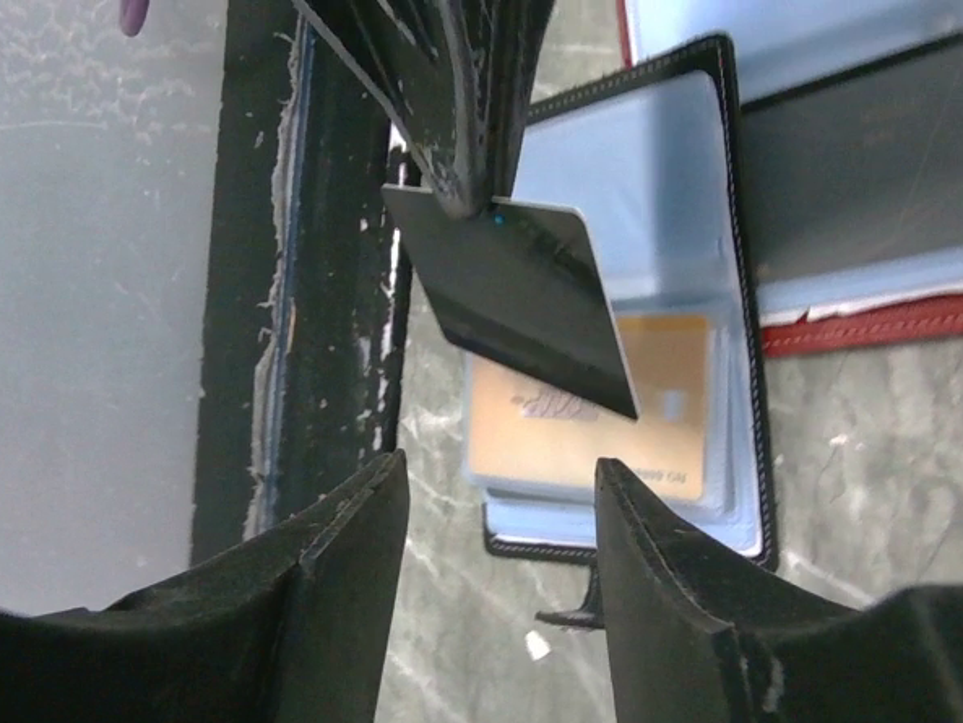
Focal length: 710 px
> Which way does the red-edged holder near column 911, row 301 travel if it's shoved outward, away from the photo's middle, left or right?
right
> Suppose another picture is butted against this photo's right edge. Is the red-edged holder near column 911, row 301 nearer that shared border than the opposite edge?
yes
